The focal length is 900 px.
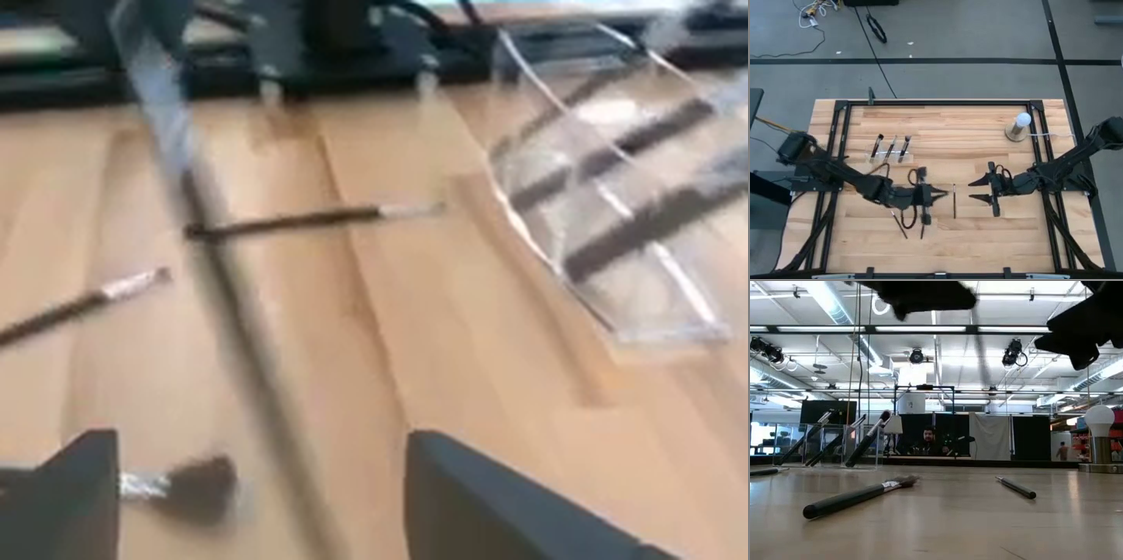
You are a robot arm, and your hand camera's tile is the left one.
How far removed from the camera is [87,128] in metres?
0.573

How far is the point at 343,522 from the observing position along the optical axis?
315 mm

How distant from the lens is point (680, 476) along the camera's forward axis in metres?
0.348

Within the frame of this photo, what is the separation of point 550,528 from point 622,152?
38.7 cm

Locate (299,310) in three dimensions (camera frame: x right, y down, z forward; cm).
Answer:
(-3.6, 1.4, 41.8)

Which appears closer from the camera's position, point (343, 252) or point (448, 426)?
point (448, 426)

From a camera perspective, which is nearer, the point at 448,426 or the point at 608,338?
the point at 448,426

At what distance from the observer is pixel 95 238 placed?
46.0 centimetres

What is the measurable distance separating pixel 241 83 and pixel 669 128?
287 mm

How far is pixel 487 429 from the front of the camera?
36.0 centimetres

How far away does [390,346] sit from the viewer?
1.309 feet

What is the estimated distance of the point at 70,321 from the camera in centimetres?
39.9

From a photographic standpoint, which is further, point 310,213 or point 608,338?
point 310,213

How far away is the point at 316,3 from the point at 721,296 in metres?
0.325

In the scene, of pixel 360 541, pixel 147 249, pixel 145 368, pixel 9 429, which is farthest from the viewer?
pixel 147 249

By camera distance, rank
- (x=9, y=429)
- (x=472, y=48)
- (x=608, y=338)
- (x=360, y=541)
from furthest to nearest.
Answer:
(x=472, y=48)
(x=608, y=338)
(x=9, y=429)
(x=360, y=541)

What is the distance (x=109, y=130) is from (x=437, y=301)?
0.269 metres

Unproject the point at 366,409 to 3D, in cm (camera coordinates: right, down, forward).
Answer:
(-0.5, 5.2, 36.4)

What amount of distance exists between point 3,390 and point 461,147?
1.044ft

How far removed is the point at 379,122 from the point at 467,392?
10.29 inches

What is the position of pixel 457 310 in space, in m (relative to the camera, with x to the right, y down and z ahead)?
(0.035, 0.014, 0.426)

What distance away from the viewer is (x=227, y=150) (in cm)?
55.2

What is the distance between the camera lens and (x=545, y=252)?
1.536 ft
